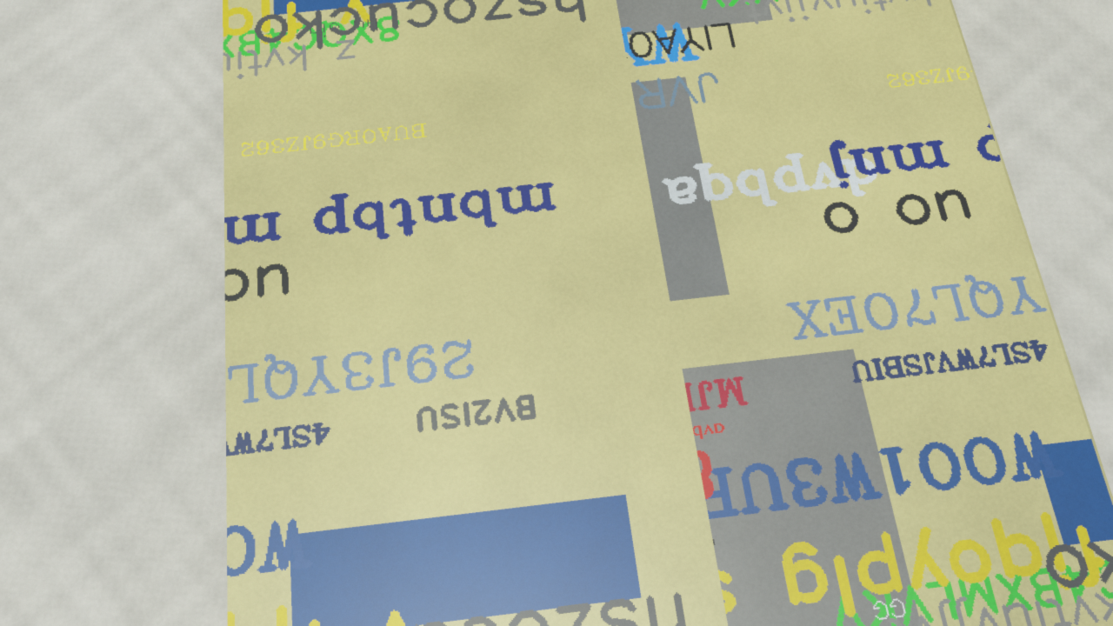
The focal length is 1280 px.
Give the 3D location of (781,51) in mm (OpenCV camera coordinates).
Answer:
(52, -60, 293)

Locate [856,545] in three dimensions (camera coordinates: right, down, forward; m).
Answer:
(0.057, 0.044, 0.243)

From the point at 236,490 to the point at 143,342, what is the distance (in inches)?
2.09

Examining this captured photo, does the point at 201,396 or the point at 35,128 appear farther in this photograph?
the point at 35,128

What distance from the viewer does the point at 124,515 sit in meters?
0.27

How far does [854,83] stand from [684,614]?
0.13 meters

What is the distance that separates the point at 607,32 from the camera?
0.30 metres

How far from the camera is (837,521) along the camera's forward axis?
0.24 meters

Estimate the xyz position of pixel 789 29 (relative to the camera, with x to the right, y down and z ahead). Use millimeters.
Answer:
(54, -66, 296)

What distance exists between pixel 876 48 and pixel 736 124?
40 millimetres

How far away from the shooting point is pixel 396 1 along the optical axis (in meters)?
0.30

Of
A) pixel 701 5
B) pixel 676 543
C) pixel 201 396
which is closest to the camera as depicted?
pixel 676 543

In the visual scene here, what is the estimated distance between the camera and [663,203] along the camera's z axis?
276 millimetres

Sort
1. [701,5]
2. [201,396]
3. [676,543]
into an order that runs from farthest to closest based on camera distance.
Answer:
[701,5] → [201,396] → [676,543]

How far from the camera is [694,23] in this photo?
297mm

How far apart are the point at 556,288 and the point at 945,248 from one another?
0.08 meters

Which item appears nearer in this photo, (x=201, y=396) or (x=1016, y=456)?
(x=1016, y=456)

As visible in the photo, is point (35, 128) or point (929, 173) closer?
point (929, 173)

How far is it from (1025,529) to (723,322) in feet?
0.23

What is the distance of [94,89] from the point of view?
0.31m

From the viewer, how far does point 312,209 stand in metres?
0.28

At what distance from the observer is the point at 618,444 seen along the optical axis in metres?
0.25

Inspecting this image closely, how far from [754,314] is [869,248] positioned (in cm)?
3.0
